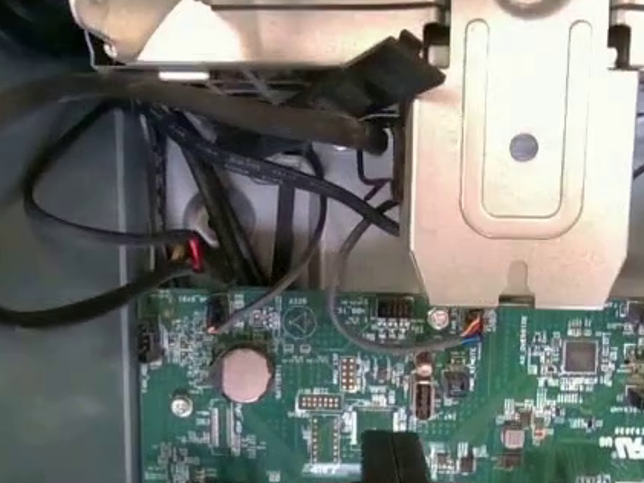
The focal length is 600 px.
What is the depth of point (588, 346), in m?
0.22
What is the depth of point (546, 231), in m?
0.13
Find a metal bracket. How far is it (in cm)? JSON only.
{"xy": [520, 144], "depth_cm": 13.0}
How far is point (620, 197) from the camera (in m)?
0.13
